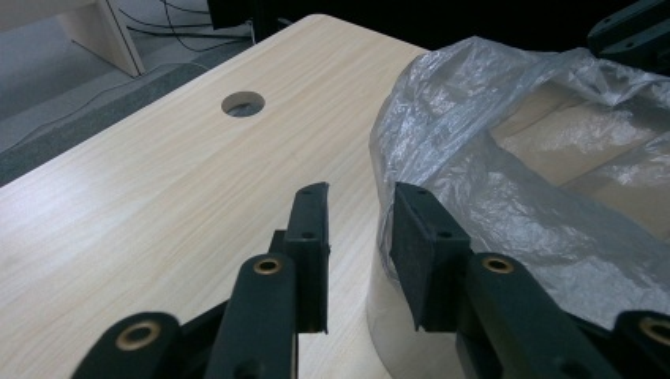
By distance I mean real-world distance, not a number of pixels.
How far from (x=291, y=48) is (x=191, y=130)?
0.201 metres

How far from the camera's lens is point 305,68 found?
1.476ft

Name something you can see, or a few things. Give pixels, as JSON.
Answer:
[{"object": "bag", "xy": [504, 158]}]

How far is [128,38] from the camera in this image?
142.6 cm

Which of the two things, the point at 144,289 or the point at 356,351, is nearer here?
the point at 356,351

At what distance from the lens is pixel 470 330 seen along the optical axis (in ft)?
0.232

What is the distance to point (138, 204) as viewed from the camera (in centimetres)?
30.2

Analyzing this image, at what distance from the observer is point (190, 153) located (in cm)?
34.5

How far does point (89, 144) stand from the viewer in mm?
347

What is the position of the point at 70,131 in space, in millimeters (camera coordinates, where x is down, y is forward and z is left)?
(-223, 1300, 1011)

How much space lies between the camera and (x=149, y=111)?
0.383 metres

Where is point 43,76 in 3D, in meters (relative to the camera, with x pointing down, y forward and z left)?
(-0.506, 1.515, 1.298)

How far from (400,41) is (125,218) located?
0.423 meters

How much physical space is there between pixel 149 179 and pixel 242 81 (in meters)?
0.174

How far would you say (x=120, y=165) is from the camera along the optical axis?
33.1 cm

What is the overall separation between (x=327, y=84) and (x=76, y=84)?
1.578 metres

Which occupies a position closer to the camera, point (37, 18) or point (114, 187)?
point (114, 187)

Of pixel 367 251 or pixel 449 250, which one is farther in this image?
pixel 367 251
